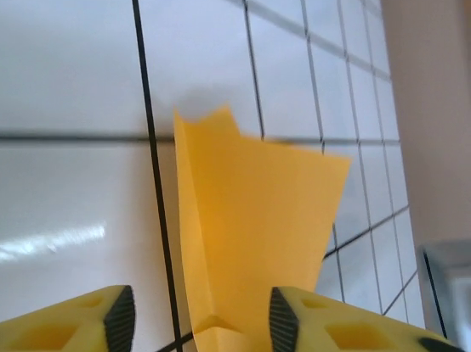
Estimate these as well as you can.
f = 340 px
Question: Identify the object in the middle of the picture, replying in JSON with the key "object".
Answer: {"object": "folded paper"}

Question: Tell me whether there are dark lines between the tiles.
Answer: Yes, there are.

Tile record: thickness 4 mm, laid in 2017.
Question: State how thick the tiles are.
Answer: The tiles are 4 mm thick.

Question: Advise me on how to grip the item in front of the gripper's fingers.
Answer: Pinch it lightly to avoid creasing.

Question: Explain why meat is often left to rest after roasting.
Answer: Resting helps the meat keep more of its juices when it is cut.

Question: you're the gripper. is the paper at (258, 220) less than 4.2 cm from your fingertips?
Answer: no

